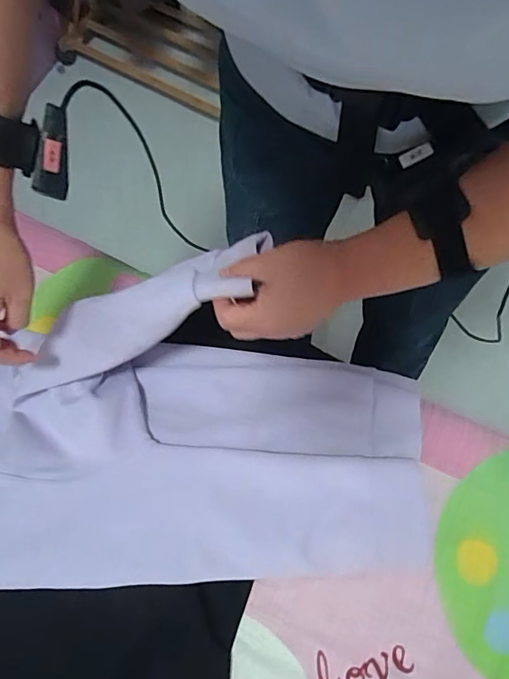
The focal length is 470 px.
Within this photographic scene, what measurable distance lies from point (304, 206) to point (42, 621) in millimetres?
602

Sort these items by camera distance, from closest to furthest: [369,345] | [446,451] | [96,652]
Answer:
[96,652] < [446,451] < [369,345]

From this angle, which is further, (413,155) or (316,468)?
(316,468)

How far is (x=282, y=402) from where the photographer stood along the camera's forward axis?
0.560 m

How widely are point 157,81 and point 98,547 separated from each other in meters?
1.457

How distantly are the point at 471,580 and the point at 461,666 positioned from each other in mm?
88

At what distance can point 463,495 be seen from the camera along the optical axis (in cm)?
54.3

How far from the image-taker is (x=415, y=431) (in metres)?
0.529

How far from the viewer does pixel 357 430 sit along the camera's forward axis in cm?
54.2

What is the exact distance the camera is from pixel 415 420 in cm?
53.5

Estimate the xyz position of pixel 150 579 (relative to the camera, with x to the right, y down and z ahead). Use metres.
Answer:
(-0.111, 0.256, 0.468)

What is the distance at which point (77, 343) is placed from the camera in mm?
506

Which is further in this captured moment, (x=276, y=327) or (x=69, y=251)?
(x=69, y=251)

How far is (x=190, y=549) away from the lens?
0.477 meters

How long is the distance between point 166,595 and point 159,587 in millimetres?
11

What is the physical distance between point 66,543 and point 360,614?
32.6cm

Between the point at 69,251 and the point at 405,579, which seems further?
the point at 69,251

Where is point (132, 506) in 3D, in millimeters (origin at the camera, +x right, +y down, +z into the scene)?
(-129, 179, 478)

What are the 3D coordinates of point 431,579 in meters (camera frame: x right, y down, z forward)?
(0.198, 0.269, 0.497)

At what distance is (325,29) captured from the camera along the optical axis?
0.752ft

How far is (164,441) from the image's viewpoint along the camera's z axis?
0.506m

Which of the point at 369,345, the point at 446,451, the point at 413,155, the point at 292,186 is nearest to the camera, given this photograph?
the point at 413,155

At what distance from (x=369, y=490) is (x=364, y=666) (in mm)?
185
